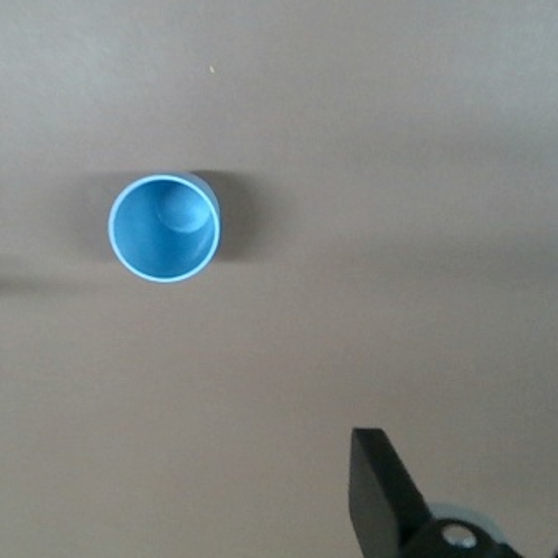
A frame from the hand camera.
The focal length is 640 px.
* **gripper tip distance to the cup:** 394 mm
